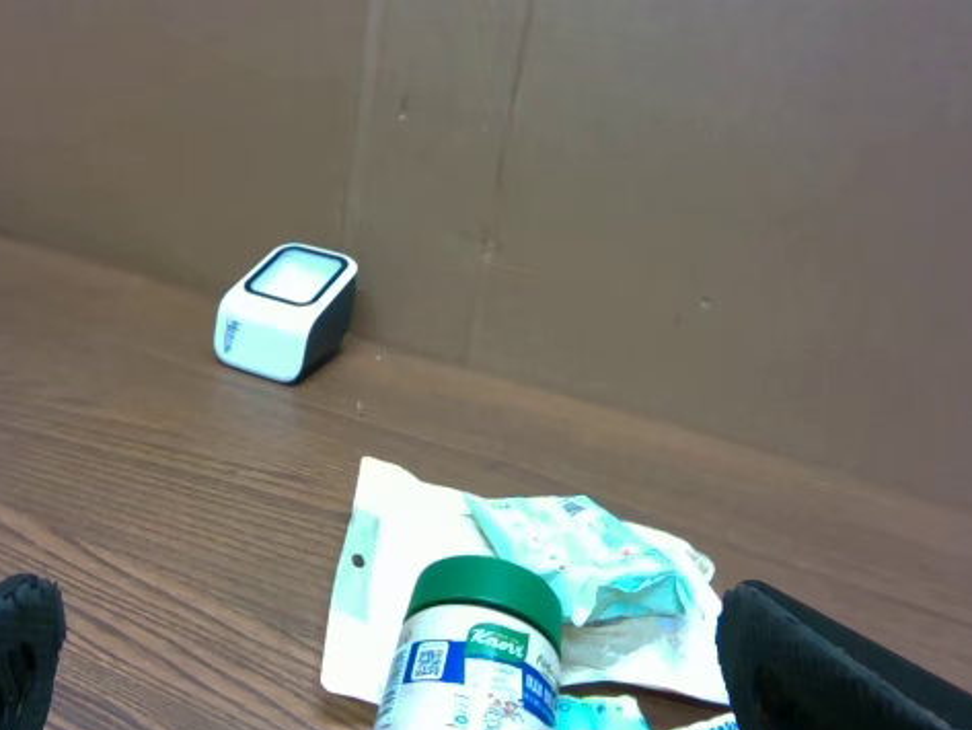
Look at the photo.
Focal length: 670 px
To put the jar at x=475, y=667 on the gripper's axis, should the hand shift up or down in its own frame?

To aim directly at the jar at x=475, y=667, the end effector must shift, in its own frame, down.

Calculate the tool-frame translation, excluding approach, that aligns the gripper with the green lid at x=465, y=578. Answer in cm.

Shift 2.4 centimeters to the right and 11.7 centimeters down.

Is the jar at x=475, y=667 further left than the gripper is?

no

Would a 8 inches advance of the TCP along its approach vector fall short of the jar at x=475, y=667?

no

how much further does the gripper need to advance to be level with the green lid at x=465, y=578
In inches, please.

Something like 5.4 inches.

